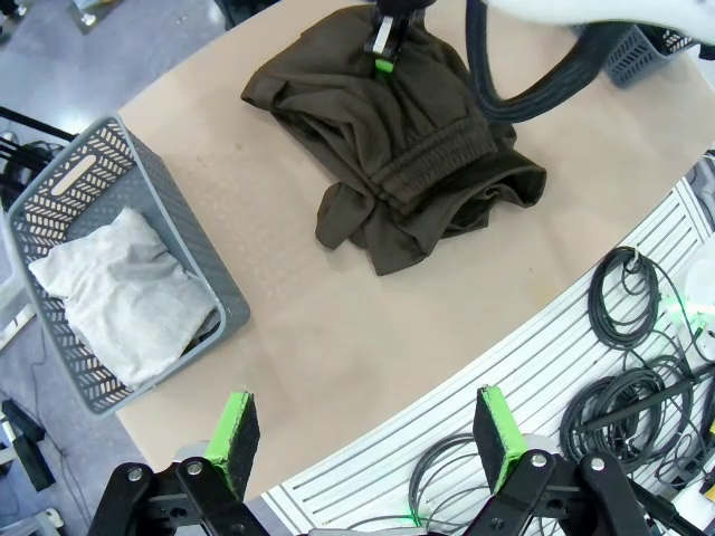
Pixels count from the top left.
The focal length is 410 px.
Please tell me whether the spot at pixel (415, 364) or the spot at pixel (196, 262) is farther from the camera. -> spot at pixel (415, 364)
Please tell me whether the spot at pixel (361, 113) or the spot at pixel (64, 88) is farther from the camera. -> spot at pixel (64, 88)
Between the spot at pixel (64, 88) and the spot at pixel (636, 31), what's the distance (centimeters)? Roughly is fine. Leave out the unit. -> 220
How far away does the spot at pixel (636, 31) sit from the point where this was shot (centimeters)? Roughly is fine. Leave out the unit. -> 39
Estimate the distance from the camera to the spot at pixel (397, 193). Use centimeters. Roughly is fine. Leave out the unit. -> 45
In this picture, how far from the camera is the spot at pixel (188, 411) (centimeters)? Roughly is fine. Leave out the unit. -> 50
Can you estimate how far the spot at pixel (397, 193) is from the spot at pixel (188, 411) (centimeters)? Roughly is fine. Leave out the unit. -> 39
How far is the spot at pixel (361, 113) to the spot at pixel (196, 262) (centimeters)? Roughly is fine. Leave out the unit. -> 24
